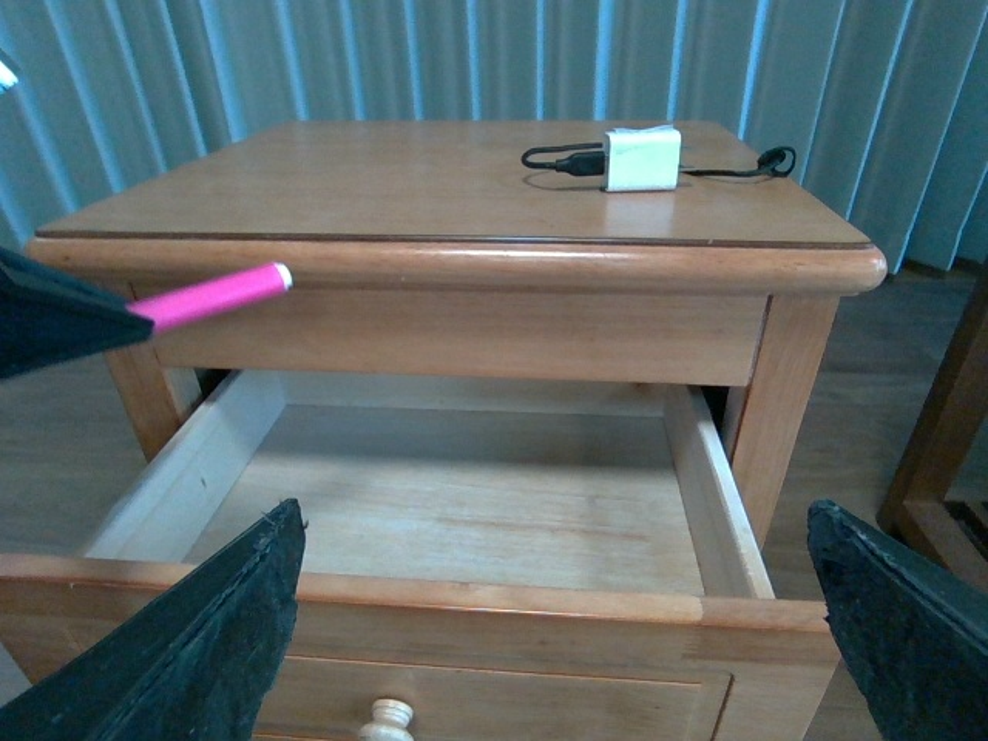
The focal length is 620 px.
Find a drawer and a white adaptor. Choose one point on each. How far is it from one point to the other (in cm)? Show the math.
Drawer: at (533, 562), depth ≈ 39.9 cm
White adaptor: at (642, 155), depth ≈ 40.0 cm
Offset in the image plane ≈ 27.5 cm
Depth offset = 40.0 - 39.9 = 0.1 cm
Straight-line distance = sqrt(offset in the image plane^2 + depth offset^2) = sqrt(27.5^2 + 0.1^2) = 27.5 cm
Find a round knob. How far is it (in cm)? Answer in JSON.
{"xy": [392, 717], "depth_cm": 27.7}
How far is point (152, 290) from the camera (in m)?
0.37
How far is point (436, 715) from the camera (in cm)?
28.6
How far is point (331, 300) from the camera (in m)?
0.36
